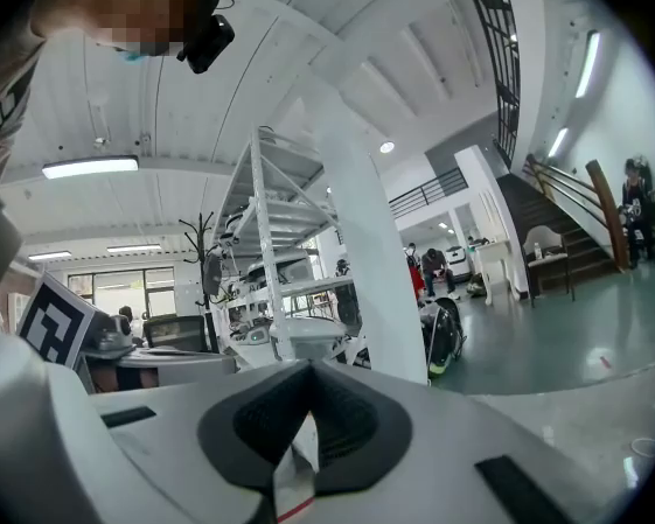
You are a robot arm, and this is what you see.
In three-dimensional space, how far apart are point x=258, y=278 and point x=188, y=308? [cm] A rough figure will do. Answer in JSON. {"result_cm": 430}
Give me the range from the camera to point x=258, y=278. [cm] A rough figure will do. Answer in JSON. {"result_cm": 97}
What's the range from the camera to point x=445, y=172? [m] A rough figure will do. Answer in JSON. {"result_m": 4.68}
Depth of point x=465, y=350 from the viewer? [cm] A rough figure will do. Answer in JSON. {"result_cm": 98}
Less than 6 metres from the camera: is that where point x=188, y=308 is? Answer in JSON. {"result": true}
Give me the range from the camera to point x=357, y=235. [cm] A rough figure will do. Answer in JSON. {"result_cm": 87}
